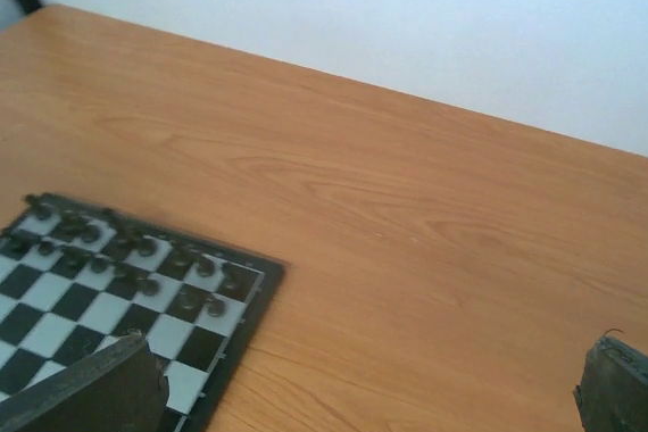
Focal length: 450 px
Input: To get my fingers lined up with the black square @ (24,276), which way and how far do I move sideways?
Output: left: 31.5 cm
Input: lateral offset of the black-and-silver checkerboard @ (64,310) from the end effector's fingertips.
Output: left: 26.3 cm
Input: how far in front of the tool tip is the black square @ (24,276), along the approach
Output: about 25.6 cm
